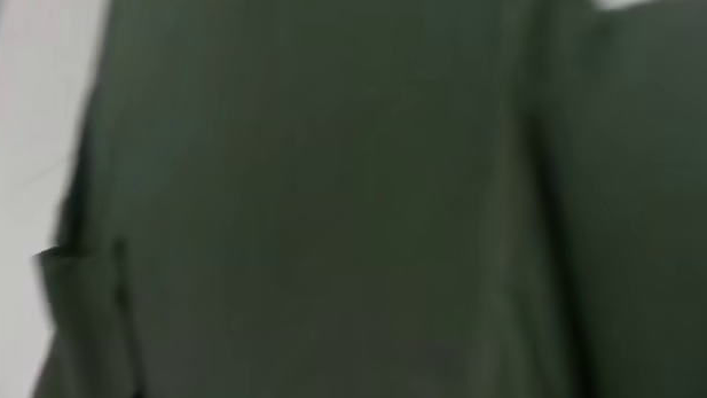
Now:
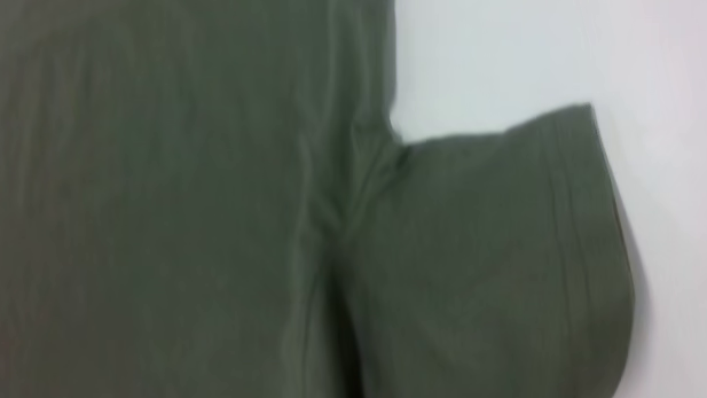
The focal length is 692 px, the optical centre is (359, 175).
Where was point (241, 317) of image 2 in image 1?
[471, 182]
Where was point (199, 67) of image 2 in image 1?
out of view
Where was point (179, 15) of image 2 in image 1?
out of view
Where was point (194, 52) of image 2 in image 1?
out of view
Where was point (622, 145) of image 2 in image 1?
out of view
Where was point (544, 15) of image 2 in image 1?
out of view
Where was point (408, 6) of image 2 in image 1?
out of view
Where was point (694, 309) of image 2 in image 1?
out of view
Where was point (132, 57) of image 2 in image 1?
out of view
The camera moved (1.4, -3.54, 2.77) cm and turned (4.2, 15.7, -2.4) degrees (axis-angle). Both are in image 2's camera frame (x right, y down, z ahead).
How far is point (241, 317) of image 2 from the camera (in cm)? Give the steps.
In image 1: (471, 182)
Lens distortion: small
With the camera's turn undone = (471, 182) rotated by (-4.2, -15.7, 2.4) degrees = (279, 234)
Shift in y = 234 - 317 = -83 px
Pixels from centre = 234 - 175 = 59 px
Depth = (focal length * move down - pixels from centre * move ahead) / shift = (692 * (-3.54) - 59 * 2.77) / (-83) = (-2449.68 - 163.43) / (-83) = -2613.11 / (-83) = 31.5 cm
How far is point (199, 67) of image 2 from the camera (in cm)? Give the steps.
In image 1: out of view, so can't triangulate
Depth by eye ~ 40.0 cm
